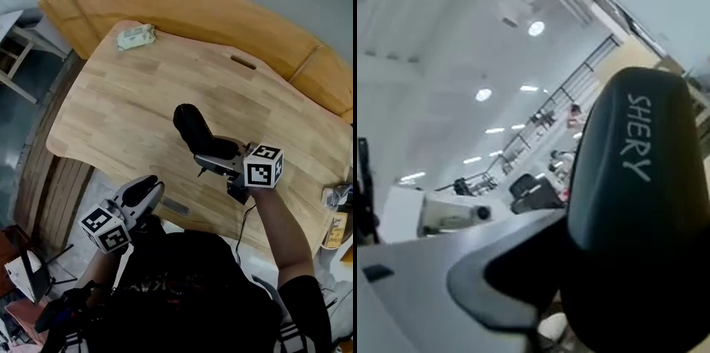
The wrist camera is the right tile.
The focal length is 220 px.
> Quick one: the spot at pixel (x=503, y=105) nearer the lens than the spot at pixel (x=658, y=7)? Reply YES or NO.
NO.
> Quick one: the spot at pixel (x=531, y=72) nearer the lens than the spot at pixel (x=531, y=196)? Reply YES or NO.
NO.
> Quick one: the spot at pixel (x=574, y=80) nearer the lens than the spot at pixel (x=648, y=57)? Reply YES or NO.
NO.
